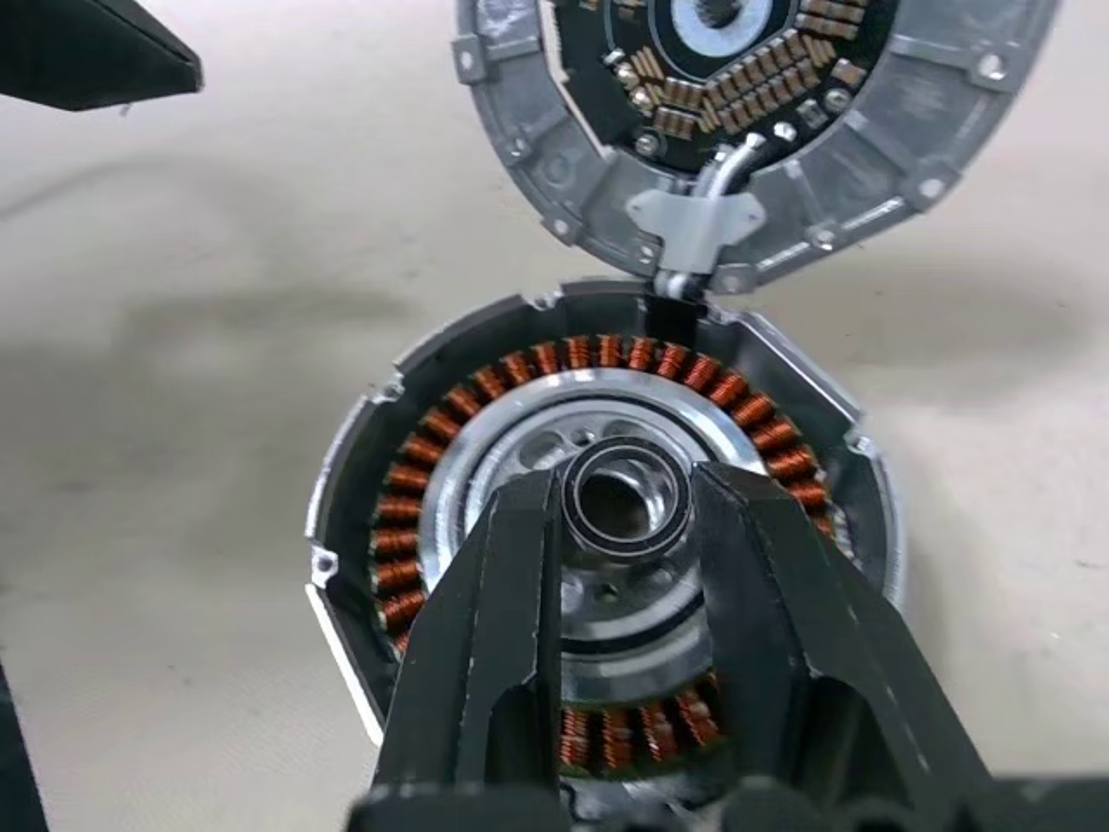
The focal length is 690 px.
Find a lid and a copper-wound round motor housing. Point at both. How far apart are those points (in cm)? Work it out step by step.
Lid: pixel (721, 139), depth ≈ 11.7 cm
Copper-wound round motor housing: pixel (586, 373), depth ≈ 12.6 cm
Offset across the image ≈ 4.6 cm
Depth offset = 12.6 - 11.7 = 0.9 cm
Total distance = √(offset across the image² + depth offset²) = √(4.6² + 0.9²) = 4.7 cm
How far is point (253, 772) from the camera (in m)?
0.12
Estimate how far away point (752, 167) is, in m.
0.12
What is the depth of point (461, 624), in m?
0.07
